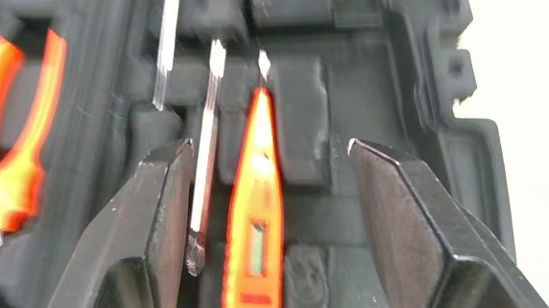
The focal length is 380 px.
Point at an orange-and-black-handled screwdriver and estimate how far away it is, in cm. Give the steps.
Position in the image: (255, 227)
Endpoints: (229, 216), (283, 221)
Size in pixels = sqrt((283 - 229)^2 + (221 - 216)^2) = 54 px
Real size: about 1.7 cm
Distance = focal length * real size / size in pixels = 380 * 1.7 / 54 = 12.0 cm
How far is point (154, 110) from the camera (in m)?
0.15
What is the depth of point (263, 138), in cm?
13.5
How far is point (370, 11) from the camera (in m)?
0.16
